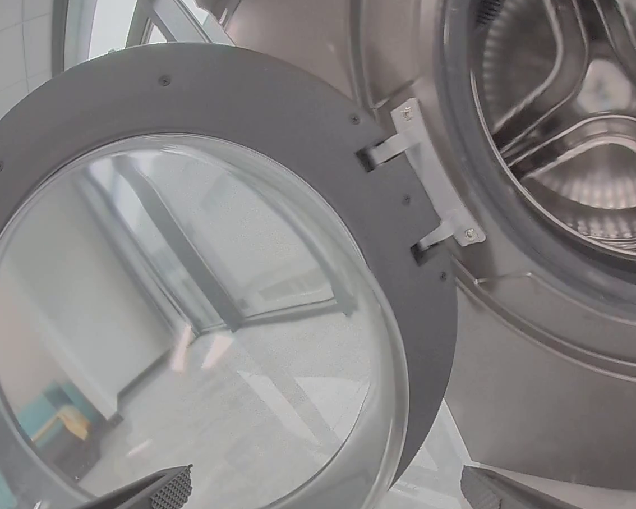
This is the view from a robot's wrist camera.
How far away from the viewer does point (475, 78) sit (meters)? Answer in a sentence.

Point (475, 78) lies at roughly 0.192 metres from the camera.

How far back from the lens is point (483, 187) (meters)? Answer in a sentence.

Point (483, 187) appears at a camera distance of 0.212 metres.

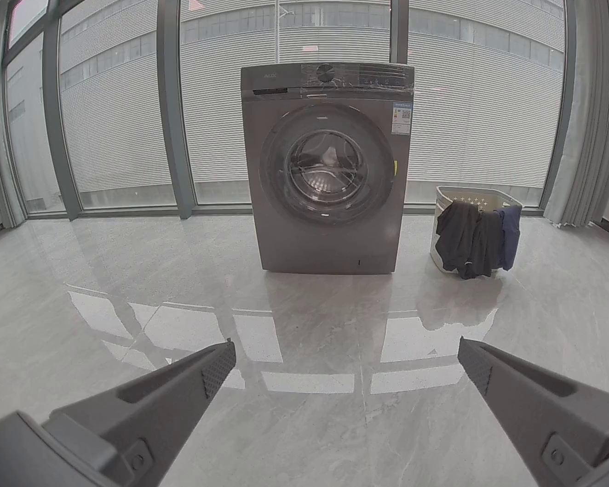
How far away from the viewer does the washing machine @ (326, 167) sit (meters)? Answer in a sentence.

The washing machine @ (326, 167) lies at roughly 0.824 metres from the camera.

How far back from the lens is point (345, 435) (meters)? Answer in a sentence.

Point (345, 435) appears at a camera distance of 0.494 metres.

